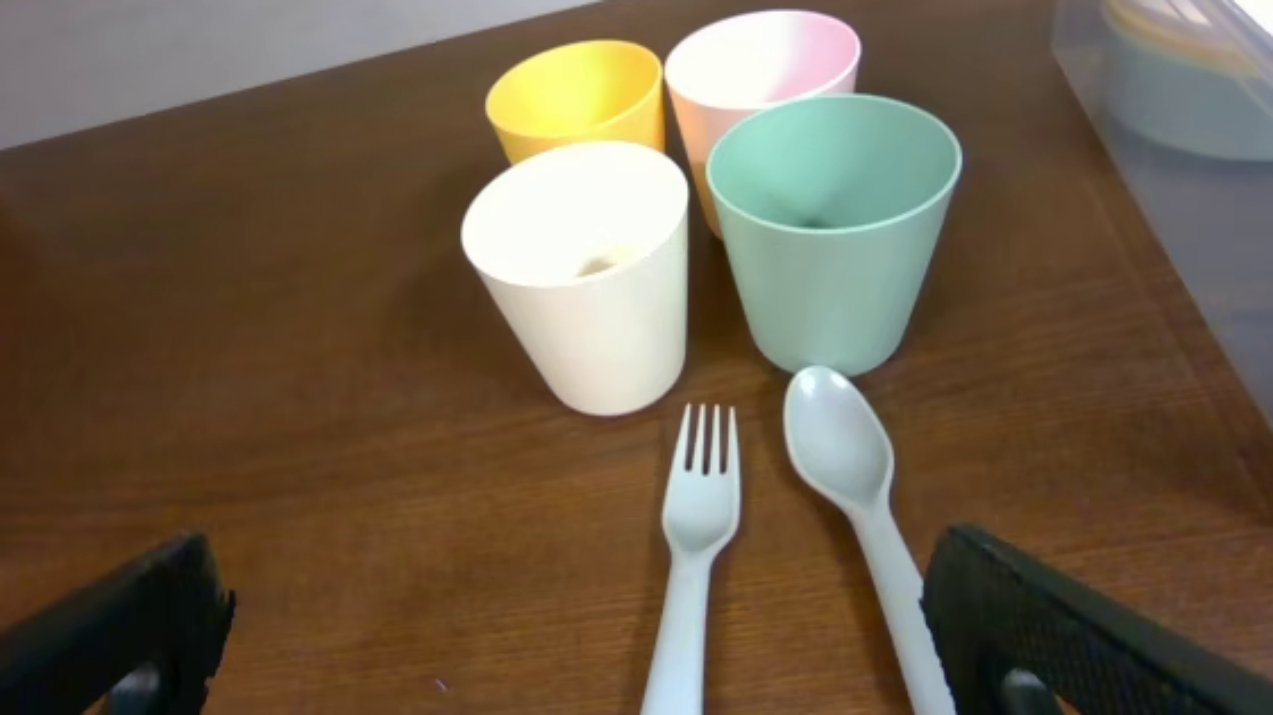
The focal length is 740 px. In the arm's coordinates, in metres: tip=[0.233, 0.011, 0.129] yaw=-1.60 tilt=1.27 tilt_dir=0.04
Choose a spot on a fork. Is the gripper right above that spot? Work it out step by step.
Fork: pixel (704, 484)
Where the gripper would land: below the image
Offset right in the image ≈ 0.014 m
Offset up in the image ≈ 0.096 m
Image right, in the arm's axes = (cos(yaw), sin(yaw)) = (cos(-1.60), sin(-1.60)) = (-0.029, -1.000)
Image up, in the arm's axes = (-sin(yaw), cos(yaw)) = (1.000, -0.029)
Move = offset right · image right + offset up · image up = 0.014 · (-0.029, -1.000) + 0.096 · (1.000, -0.029) = (0.096, -0.017) m
Goal = tip + move = (0.233, 0.011) + (0.096, -0.017) = (0.329, -0.006) m
Length of the move = √(0.096² + (-0.017)²) = 0.097 m
Lined up (within 0.02 m)? 0.097 ≥ 0.02, so no
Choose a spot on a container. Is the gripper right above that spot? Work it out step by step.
Container: pixel (1178, 10)
Where the gripper would land: below the image
Offset right in the image ≈ 0.191 m
Offset up in the image ≈ 0.197 m
Image right, in the arm's axes = (cos(yaw), sin(yaw)) = (cos(-1.60), sin(-1.60)) = (-0.029, -1.000)
Image up, in the arm's axes = (-sin(yaw), cos(yaw)) = (1.000, -0.029)
Move = offset right · image right + offset up · image up = 0.191 · (-0.029, -1.000) + 0.197 · (1.000, -0.029) = (0.191, -0.197) m
Goal = tip + move = (0.233, 0.011) + (0.191, -0.197) = (0.424, -0.186) m
Length of the move = √(0.191² + (-0.197)²) = 0.274 m
Lined up (within 0.02 m)? 0.274 ≥ 0.02, so no
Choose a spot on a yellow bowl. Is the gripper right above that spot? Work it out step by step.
Yellow bowl: pixel (577, 94)
Where the gripper would land: below the image
Offset right in the image ≈ -0.019 m
Offset up in the image ≈ 0.275 m
Image right, in the arm's axes = (cos(yaw), sin(yaw)) = (cos(-1.60), sin(-1.60)) = (-0.029, -1.000)
Image up, in the arm's axes = (-sin(yaw), cos(yaw)) = (1.000, -0.029)
Move = offset right · image right + offset up · image up = -0.019 · (-0.029, -1.000) + 0.275 · (1.000, -0.029) = (0.276, 0.011) m
Goal = tip + move = (0.233, 0.011) + (0.276, 0.011) = (0.509, 0.022) m
Length of the move = √(0.276² + 0.011²) = 0.276 m
Lined up (within 0.02 m)? 0.276 ≥ 0.02, so no
